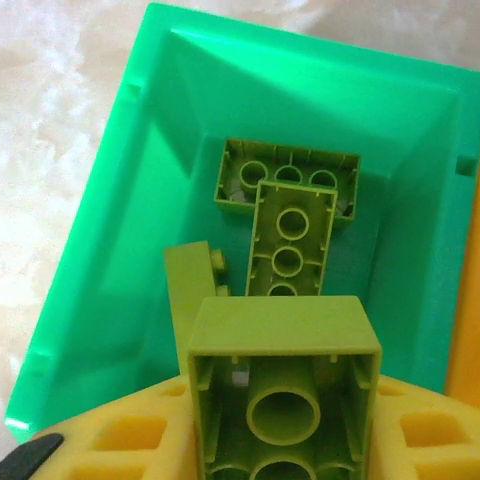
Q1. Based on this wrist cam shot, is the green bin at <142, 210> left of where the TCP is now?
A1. Yes.

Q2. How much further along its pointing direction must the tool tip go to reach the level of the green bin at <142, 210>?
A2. Around 0.066 m forward.

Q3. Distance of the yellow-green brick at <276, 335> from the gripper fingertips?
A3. I estimate 0.030 m.

